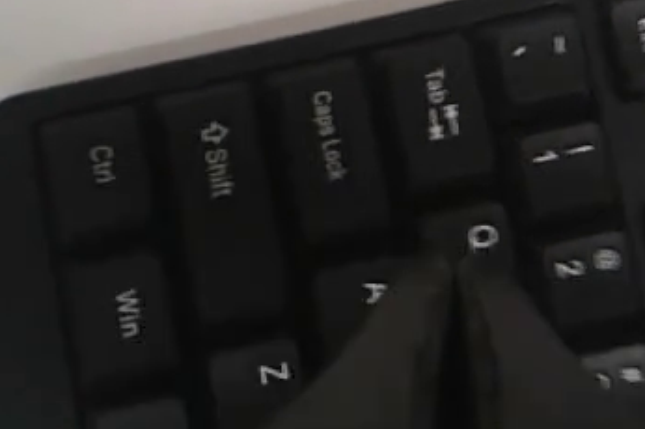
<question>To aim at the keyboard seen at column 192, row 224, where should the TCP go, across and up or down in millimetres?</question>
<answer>left by 41 / up by 5</answer>
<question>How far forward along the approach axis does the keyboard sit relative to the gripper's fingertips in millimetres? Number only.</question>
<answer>31</answer>
